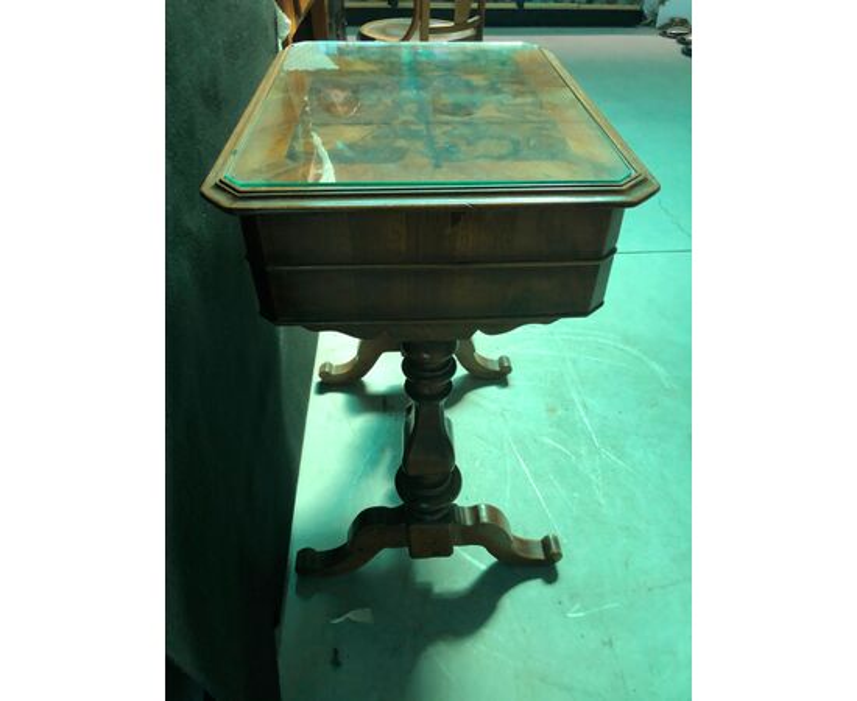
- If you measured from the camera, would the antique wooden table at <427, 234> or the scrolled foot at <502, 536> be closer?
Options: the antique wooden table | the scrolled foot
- the antique wooden table
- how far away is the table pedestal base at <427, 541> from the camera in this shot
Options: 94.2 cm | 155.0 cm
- 155.0 cm
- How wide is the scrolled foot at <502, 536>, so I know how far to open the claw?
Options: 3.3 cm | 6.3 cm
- 6.3 cm
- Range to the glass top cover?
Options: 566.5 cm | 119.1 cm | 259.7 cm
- 119.1 cm
